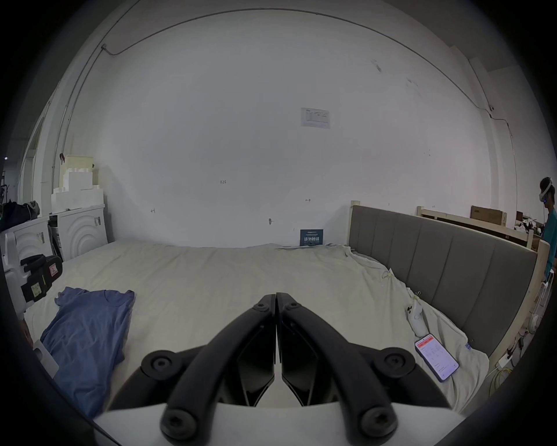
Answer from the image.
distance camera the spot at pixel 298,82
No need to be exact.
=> 99cm
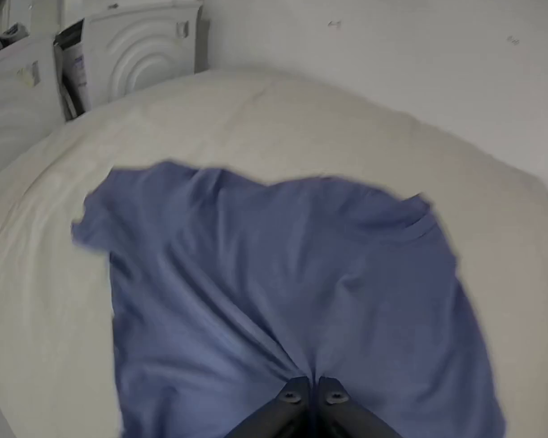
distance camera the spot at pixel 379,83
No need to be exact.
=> 87cm
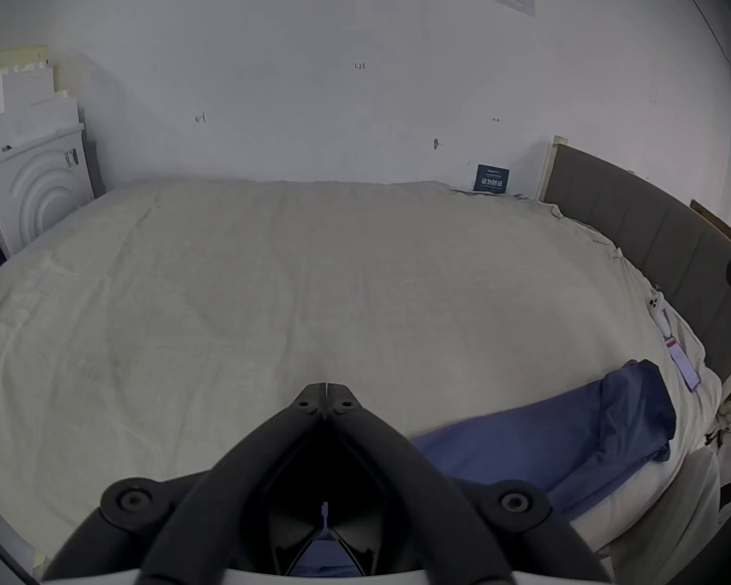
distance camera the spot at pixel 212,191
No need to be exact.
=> 81cm
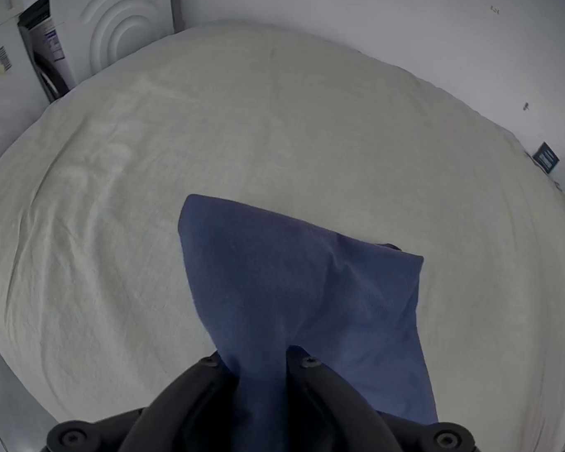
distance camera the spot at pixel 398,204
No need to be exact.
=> 29cm
